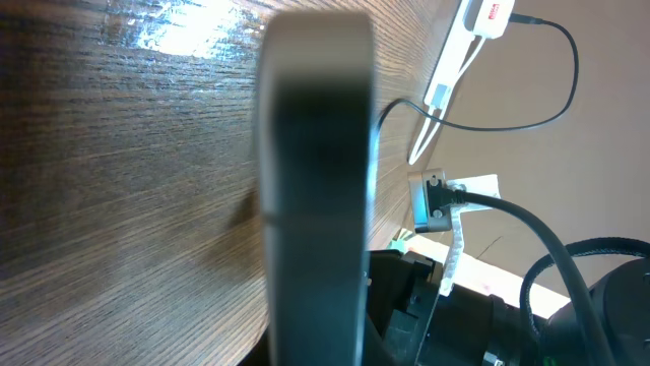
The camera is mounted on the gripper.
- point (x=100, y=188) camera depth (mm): 88
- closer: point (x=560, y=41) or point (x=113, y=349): point (x=113, y=349)
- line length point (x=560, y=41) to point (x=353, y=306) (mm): 885
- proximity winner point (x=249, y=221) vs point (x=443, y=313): point (x=249, y=221)
